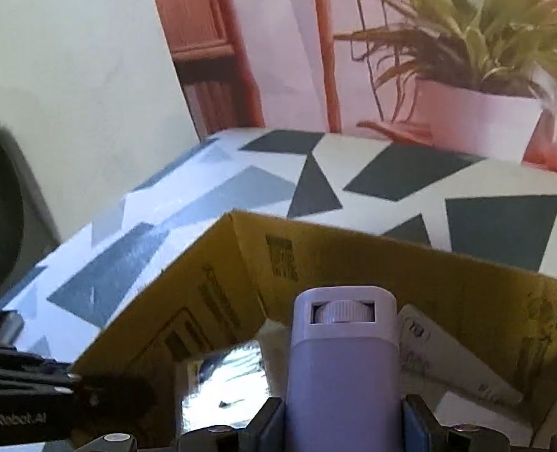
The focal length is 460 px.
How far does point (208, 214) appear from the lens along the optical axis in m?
0.505

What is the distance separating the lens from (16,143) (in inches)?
53.36

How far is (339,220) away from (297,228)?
0.190 m

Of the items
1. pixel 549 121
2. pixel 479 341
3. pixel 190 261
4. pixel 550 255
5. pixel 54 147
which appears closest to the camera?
pixel 479 341

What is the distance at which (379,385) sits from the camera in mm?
120

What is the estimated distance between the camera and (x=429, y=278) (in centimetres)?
20.9

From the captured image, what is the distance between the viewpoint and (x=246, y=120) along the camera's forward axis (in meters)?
0.727

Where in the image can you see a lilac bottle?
(342,398)

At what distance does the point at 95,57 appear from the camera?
1.229 m

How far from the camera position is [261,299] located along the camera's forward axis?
0.299 metres

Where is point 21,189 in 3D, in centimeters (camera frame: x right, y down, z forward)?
(-83.0, -14.3, 135.6)

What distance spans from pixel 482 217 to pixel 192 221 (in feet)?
0.958

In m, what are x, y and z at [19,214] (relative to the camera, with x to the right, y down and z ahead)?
(-0.819, -0.064, 1.332)

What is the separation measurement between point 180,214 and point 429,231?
27.2 centimetres

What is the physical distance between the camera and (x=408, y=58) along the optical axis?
492mm

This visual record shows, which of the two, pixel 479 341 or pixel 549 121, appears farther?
pixel 549 121

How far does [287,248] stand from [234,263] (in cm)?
3.9

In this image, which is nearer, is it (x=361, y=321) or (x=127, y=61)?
(x=361, y=321)
